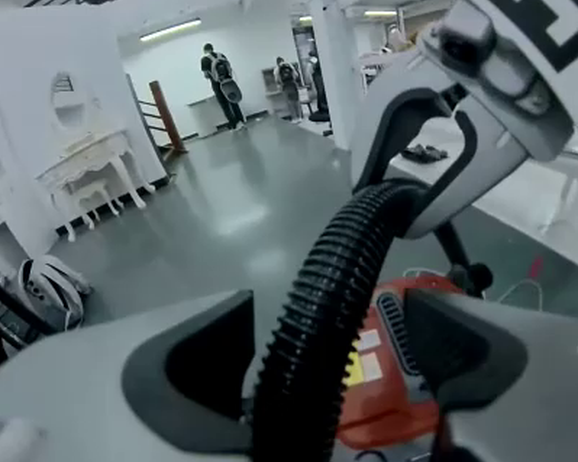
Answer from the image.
> Which is nearest the camera out of the point at (x=212, y=7) and the point at (x=260, y=271)? Use a full sentence.
In this photo, of the point at (x=212, y=7) and the point at (x=260, y=271), the one closer to the camera is the point at (x=260, y=271).
> How far into the scene is the point at (x=170, y=7), counting from the camera? Use a full sentence.
The point at (x=170, y=7) lies at roughly 2.50 m from the camera.
> How far is the point at (x=154, y=93) from the point at (x=417, y=264)? Reply in plain English.
Straight-line distance, the point at (x=154, y=93) to the point at (x=417, y=264): 4.09 m.
> Which one is more in the foreground, the point at (x=164, y=18) or the point at (x=417, y=264)? Use a full sentence.
Comparing how far the point at (x=164, y=18) and the point at (x=417, y=264) are from the camera, the nearer is the point at (x=417, y=264).
> Checking: how far is the point at (x=245, y=5) from my camera right now? Use a full sentence.
Along the camera's viewing axis, the point at (x=245, y=5) is 3.00 m out.
